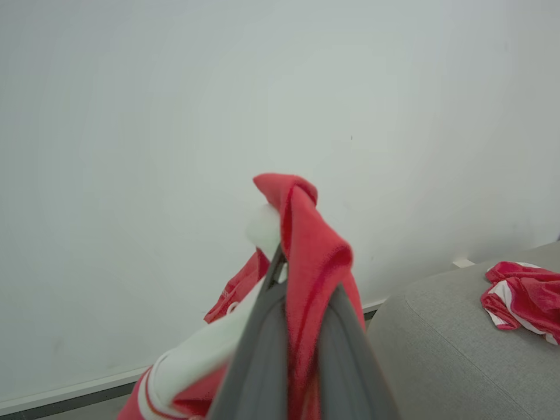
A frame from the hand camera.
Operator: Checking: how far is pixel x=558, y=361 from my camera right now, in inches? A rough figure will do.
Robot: Approximately 16 inches
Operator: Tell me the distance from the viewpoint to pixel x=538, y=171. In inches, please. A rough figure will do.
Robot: Approximately 39 inches
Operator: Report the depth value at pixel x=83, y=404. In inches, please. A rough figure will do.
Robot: Approximately 24 inches
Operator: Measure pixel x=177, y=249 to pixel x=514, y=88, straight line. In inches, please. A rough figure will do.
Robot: Approximately 39 inches
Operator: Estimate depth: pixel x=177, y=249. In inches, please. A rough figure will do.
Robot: Approximately 23 inches
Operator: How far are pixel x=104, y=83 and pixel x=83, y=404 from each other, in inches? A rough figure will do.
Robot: Approximately 27 inches
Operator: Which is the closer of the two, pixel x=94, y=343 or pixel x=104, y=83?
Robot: Pixel x=104, y=83
